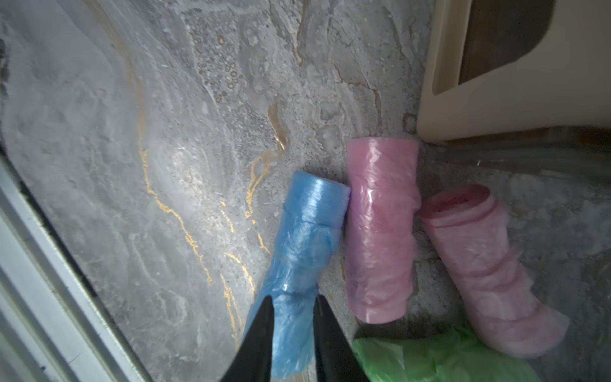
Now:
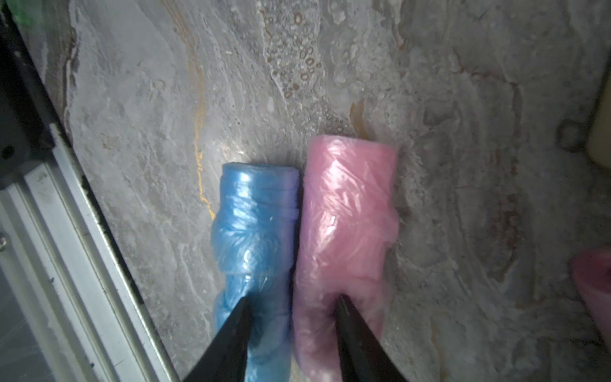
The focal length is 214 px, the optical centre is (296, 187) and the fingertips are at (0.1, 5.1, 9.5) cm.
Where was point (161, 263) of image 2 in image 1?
[113, 254]
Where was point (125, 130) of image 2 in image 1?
[66, 135]
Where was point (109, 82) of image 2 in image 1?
[45, 91]
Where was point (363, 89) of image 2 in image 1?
[276, 94]
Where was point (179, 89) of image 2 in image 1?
[120, 97]
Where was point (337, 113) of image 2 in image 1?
[258, 113]
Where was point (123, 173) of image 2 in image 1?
[67, 175]
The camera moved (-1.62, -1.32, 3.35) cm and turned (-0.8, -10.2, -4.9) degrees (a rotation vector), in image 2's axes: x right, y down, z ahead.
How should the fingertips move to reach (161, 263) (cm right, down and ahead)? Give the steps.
Same point in image 1: (113, 254)
Lens distortion: small
Without the rotation = (113, 254) rotated by (0.8, 10.2, 4.9) degrees = (167, 230)
Parallax in y = 230 − 263 = -33 px
Pixels from centre = 230 − 187 = 43 px
Depth = (focal length × move down − pixels from centre × move ahead) ÷ parallax = (214 × (-1.32) − 43 × 3.35) ÷ (-33) = (-282.48 − 144.05) ÷ (-33) = -426.53 ÷ (-33) = 12.9 cm
Right of the camera ≈ -8.1 cm
Down from the camera ≈ 4.3 cm
From the fingertips = (right, down, depth) − fingertips = (-8.1, 4.3, 12.9) − (0.1, 5.1, 9.5) = (-8.2, -0.8, 3.4) cm
Would closing now pinch that exact spot? no
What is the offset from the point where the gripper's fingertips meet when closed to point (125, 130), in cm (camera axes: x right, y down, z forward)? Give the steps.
Same point in image 1: (66, 135)
Lens distortion: small
Without the rotation = (66, 135) rotated by (0.8, 10.2, 4.9) degrees = (139, 125)
Parallax in x = 139 − 125 = 14 px
Pixels from centre = 139 − 296 = -157 px
Depth = (focal length × move right − pixels from centre × move ahead) ÷ parallax = (214 × (-1.62) − (-157) × 3.35) ÷ 14 = (-346.68 − (-525.95)) ÷ 14 = 179.27 ÷ 14 = 12.8 cm
Right of the camera ≈ -10.2 cm
Down from the camera ≈ -3.2 cm
From the fingertips = (right, down, depth) − fingertips = (-10.2, -3.2, 12.8) − (0.1, 5.1, 9.5) = (-10.3, -8.3, 3.3) cm
Would closing now pinch that exact spot? no
